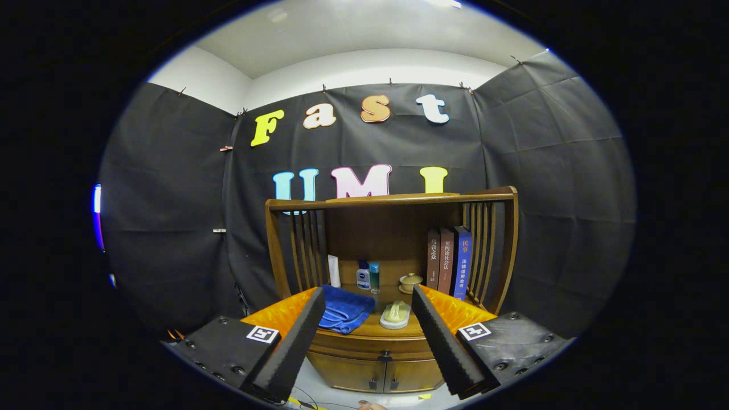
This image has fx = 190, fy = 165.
Q1. In this picture, how far from the camera is the countertop at (373, 329)? A rough figure will do.
A1. 401 millimetres.

Q2. In this picture, how far from the camera is point (397, 141)? A rough figure will do.
A2. 1047 millimetres.

Q3. In this picture, how far from the camera is point (398, 251)? A rough figure will do.
A3. 689 millimetres.

